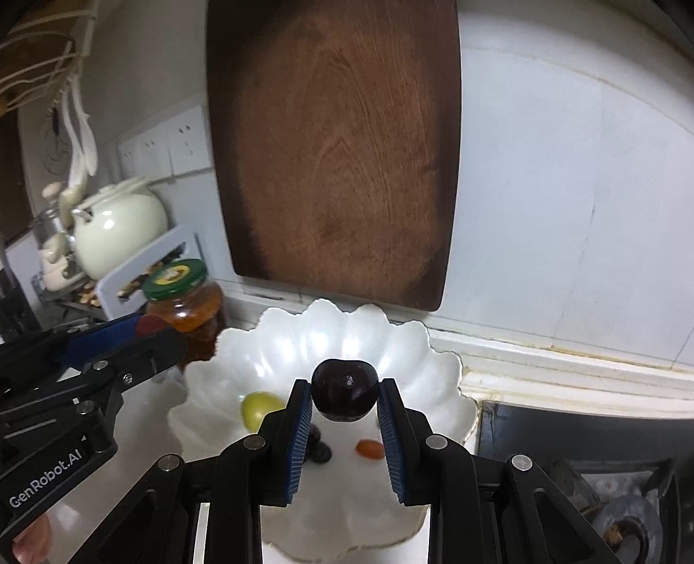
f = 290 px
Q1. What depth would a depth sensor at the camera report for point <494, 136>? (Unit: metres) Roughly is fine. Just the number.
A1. 0.22

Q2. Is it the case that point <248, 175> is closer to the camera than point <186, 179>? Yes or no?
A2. yes

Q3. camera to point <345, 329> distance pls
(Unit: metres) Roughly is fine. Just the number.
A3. 0.35

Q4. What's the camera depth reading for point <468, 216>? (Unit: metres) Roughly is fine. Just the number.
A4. 0.26

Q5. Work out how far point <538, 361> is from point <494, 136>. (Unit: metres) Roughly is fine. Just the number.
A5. 0.26

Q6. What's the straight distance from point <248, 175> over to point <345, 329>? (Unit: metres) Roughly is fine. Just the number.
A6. 0.21

